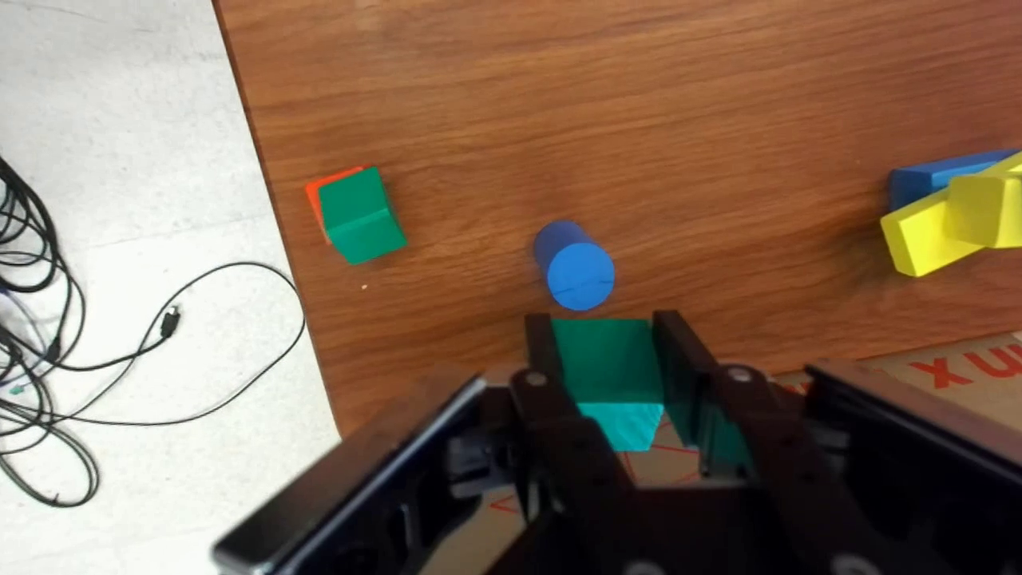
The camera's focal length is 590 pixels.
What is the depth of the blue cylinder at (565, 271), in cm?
24.5
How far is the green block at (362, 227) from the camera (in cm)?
26.0
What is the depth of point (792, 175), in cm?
29.4
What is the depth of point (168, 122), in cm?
93.4
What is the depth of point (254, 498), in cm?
112.8
